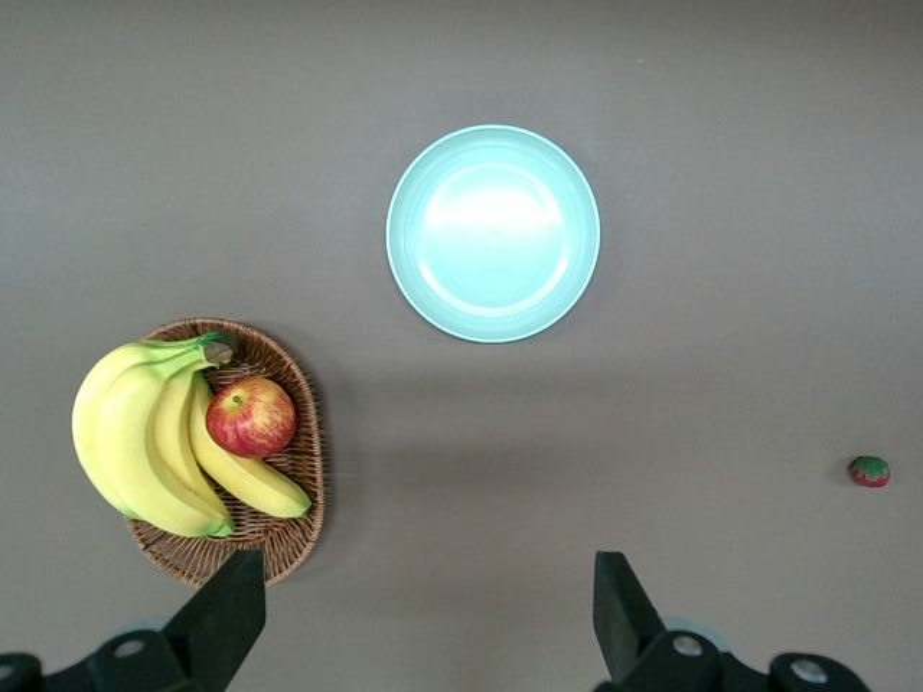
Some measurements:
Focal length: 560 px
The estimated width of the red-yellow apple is 0.076 metres.
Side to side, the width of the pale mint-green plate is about 0.197 metres.
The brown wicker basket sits 0.567 metres from the camera.
